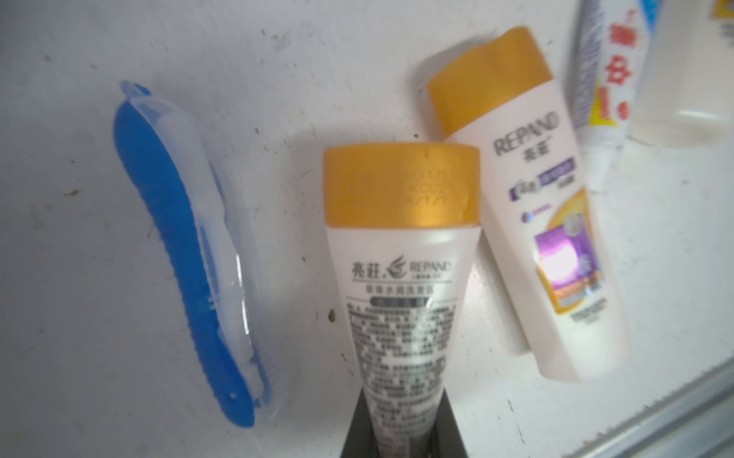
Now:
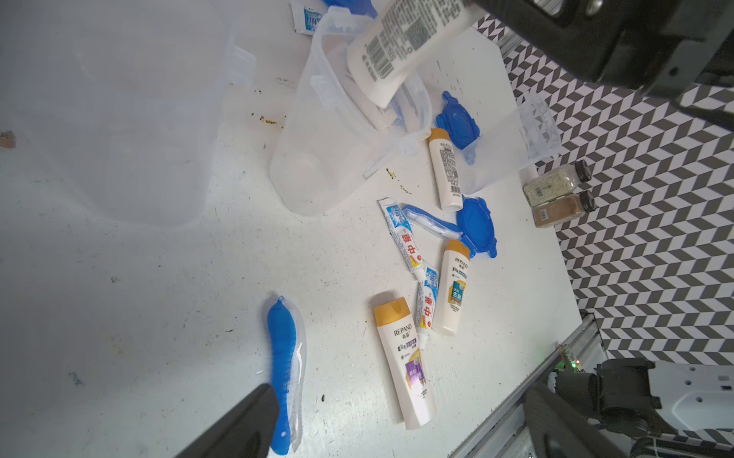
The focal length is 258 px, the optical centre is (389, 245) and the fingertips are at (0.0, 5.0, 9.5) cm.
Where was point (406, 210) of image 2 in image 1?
out of view
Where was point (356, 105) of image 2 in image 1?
out of view
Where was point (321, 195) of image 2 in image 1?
out of view
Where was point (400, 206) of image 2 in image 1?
out of view
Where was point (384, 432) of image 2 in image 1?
[487, 371]
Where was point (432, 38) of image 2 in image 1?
out of view
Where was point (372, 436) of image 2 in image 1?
[457, 381]
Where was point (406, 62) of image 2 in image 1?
out of view
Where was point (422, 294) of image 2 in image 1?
[599, 23]
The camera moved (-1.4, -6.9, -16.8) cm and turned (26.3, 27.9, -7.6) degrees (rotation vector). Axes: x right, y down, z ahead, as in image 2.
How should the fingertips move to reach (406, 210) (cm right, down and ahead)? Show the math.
In image 1: out of view, so can't triangulate
Depth: about 33.3 cm
Right of the camera: about 2.2 cm
Down from the camera: about -4.2 cm
Offset = (right, down, depth) - fingertips = (2.2, -4.2, 33.3) - (0.0, 5.0, 9.5) = (2.2, -9.2, 23.8) cm
Would closing now pinch that exact spot? no
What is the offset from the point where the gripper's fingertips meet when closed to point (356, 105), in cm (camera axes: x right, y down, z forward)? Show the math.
In image 1: out of view, so can't triangulate
Depth: about 15.7 cm
Right of the camera: about -2.0 cm
Down from the camera: about -8.1 cm
Offset = (right, down, depth) - fingertips = (-2.0, -8.1, 15.7) - (0.0, 5.0, 9.5) = (-2.0, -13.1, 6.2) cm
Would closing now pinch that exact spot? no
